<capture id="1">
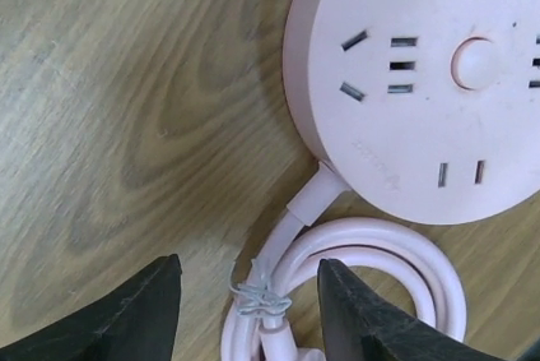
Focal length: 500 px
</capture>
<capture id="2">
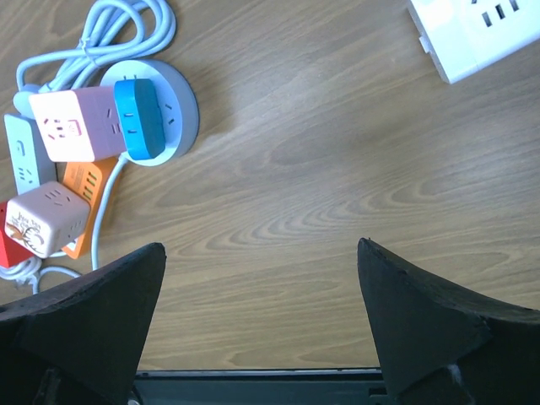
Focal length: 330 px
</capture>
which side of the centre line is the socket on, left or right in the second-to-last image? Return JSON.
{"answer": "right"}
